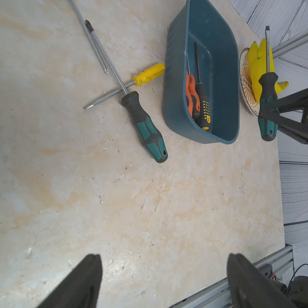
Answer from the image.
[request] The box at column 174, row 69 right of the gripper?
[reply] yes
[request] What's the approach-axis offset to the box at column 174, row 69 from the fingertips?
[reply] 0.262 m
